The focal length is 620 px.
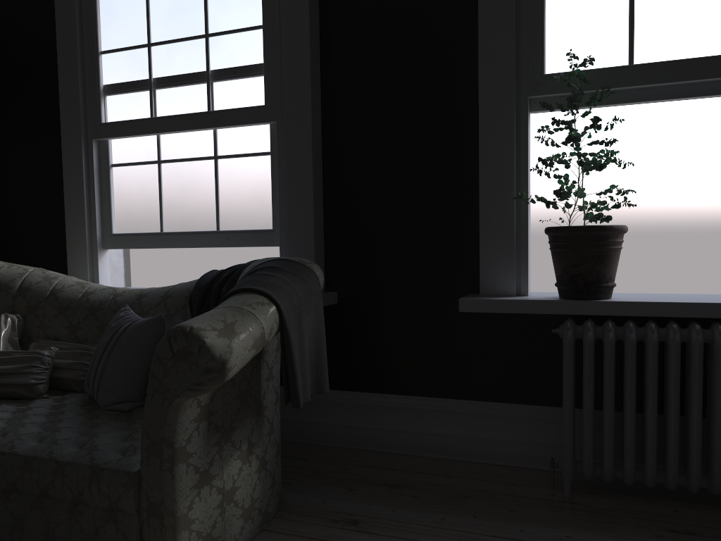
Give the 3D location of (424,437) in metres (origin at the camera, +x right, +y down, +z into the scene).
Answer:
(0.36, 0.86, 3.48)

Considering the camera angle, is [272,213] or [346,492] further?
[272,213]

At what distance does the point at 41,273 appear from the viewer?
373 centimetres

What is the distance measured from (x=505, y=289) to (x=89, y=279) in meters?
2.73

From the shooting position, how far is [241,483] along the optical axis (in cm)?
244

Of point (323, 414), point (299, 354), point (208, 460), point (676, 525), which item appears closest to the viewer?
point (208, 460)

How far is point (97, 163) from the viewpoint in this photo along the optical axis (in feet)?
13.6

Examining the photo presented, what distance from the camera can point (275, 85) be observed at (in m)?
3.58

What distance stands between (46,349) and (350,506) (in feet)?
5.78

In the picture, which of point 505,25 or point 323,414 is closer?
point 505,25

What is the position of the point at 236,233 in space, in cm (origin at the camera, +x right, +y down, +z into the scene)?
(-76, -30, 380)

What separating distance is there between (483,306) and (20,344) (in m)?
2.61

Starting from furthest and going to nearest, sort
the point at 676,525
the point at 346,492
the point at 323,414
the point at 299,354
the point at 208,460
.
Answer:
the point at 323,414 > the point at 346,492 > the point at 676,525 > the point at 299,354 > the point at 208,460

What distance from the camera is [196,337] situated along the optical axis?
198 centimetres

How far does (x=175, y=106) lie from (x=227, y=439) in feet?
7.74

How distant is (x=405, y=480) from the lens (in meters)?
3.14

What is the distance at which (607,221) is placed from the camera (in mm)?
2804

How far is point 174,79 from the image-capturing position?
3857 mm

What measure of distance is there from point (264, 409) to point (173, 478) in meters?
0.58

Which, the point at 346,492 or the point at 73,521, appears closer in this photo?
the point at 73,521

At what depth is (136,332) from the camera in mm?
2884

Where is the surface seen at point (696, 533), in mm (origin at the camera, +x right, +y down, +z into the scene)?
(1355, 1011, 2521)

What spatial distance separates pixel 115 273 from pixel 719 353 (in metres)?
3.77
